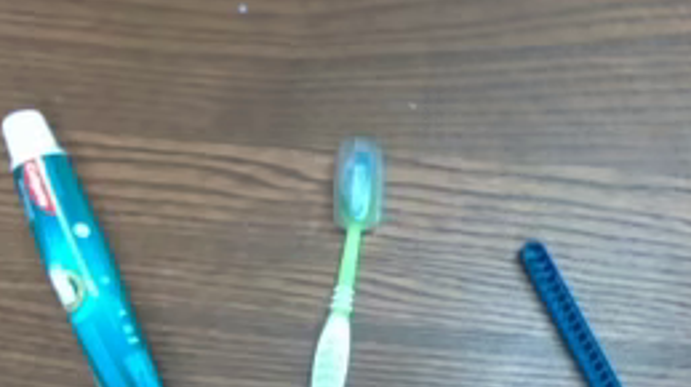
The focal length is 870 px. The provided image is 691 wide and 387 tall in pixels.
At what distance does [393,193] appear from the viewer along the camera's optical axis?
1.195 feet

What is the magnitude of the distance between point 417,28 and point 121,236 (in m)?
0.152

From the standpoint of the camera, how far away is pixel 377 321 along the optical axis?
1.146 ft

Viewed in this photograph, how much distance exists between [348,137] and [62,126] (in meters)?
0.123

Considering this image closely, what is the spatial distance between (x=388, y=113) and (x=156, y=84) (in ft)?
0.323

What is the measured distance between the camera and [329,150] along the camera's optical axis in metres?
0.371

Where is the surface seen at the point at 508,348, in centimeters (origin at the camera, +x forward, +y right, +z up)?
(34.2, 6.6, -6.3)

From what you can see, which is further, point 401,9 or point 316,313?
point 401,9

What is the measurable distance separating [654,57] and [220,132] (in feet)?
0.625

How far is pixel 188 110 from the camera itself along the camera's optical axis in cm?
38.1

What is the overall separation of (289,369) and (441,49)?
0.151 meters

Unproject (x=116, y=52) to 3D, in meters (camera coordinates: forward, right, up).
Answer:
(0.391, -0.095, 0.059)

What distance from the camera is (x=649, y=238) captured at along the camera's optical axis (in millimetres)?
350

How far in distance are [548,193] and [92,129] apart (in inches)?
7.56

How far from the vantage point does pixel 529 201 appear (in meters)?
0.359

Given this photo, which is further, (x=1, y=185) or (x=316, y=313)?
(x=1, y=185)

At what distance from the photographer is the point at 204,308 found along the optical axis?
1.168ft

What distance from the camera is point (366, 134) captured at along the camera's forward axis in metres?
0.372

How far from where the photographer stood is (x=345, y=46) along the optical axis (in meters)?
0.384

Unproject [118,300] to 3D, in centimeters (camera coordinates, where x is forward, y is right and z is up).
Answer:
(34.0, -8.4, -4.1)
